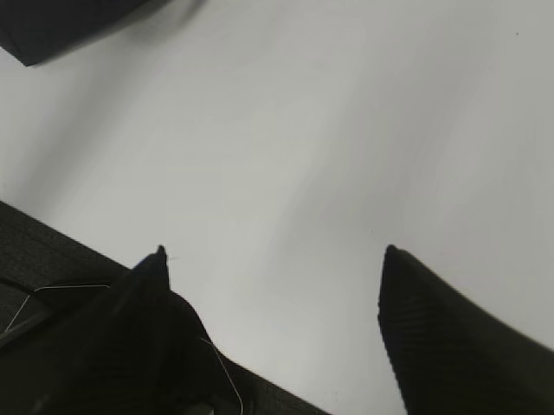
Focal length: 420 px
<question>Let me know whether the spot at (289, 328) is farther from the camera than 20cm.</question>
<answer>yep</answer>
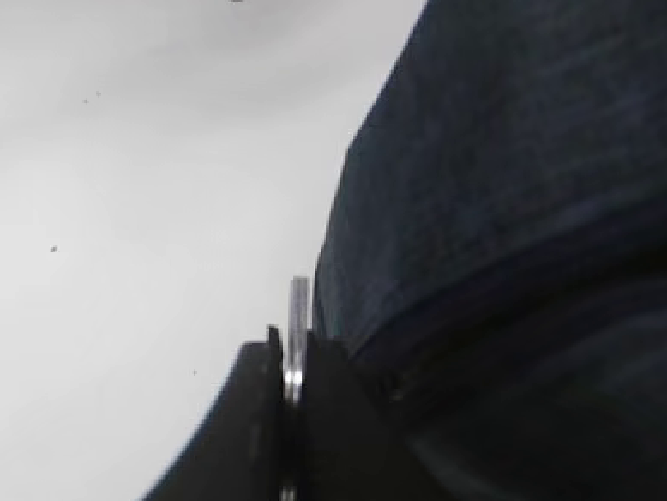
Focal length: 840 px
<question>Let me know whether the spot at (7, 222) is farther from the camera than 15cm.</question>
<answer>yep</answer>
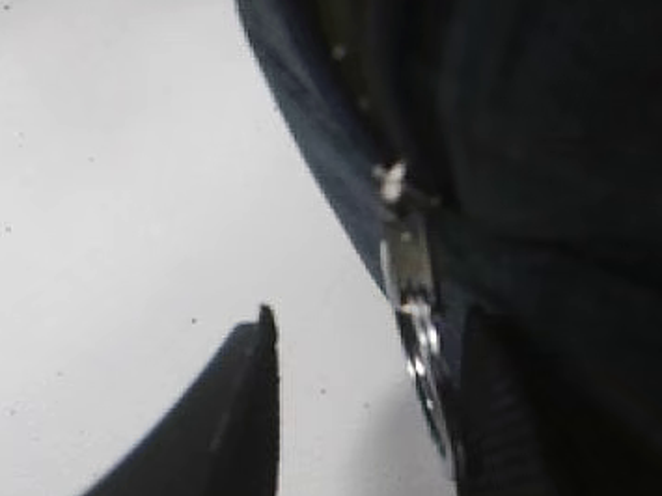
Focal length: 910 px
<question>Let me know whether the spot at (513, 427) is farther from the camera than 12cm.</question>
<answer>nope</answer>
